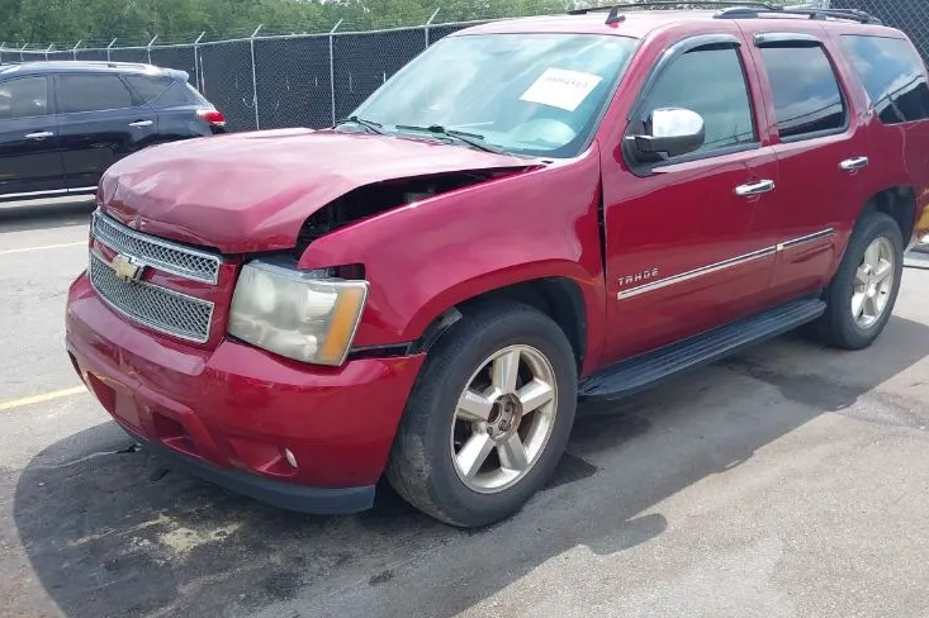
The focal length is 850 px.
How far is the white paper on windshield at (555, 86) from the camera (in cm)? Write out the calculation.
Endpoints: (520, 99), (601, 78)
Actual size ≈ 36.7 cm
Size in pixels = √((601 − 520)² + (99 − 78)²) = 84 px
Depth = focal length × actual size / size in pixels = 850 × 36.7 / 84 = 371.4 cm
